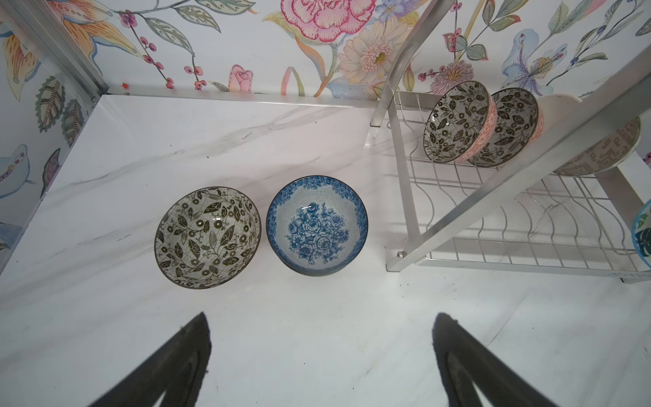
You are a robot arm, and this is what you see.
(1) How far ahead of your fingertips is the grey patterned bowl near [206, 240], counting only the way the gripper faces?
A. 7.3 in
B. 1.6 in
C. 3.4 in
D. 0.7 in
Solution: A.
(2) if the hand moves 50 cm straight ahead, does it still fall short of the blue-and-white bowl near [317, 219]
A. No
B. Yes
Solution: A.
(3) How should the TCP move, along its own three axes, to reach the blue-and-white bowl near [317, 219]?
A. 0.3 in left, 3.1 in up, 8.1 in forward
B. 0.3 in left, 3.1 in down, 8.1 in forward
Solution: B.
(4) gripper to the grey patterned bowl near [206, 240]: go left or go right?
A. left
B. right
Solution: A.
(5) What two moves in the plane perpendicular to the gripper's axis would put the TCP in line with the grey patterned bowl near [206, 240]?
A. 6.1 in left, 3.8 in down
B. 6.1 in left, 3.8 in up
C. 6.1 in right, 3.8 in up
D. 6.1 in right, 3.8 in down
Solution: A.
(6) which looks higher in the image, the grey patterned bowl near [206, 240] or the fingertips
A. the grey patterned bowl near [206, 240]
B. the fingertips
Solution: A.
